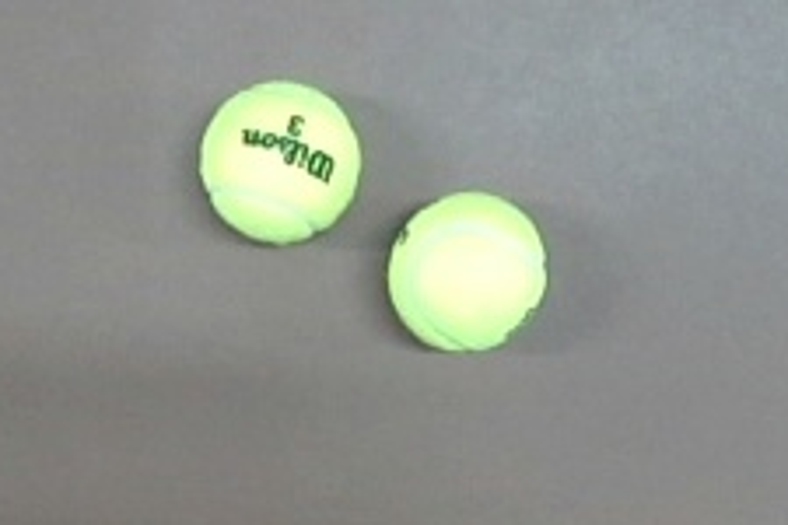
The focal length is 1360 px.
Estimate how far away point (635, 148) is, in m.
0.607
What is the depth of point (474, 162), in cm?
61.2
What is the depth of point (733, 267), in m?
0.614
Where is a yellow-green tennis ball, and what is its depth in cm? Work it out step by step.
Pixel: (274, 141)
Edges: (246, 93), (316, 234)
Span in the image = √((316 − 246)² + (234 − 93)²) = 157 px
True span ≈ 6.5 cm
Depth = focal length × true span / span in the image = 1360 × 6.5 / 157 = 56.3 cm
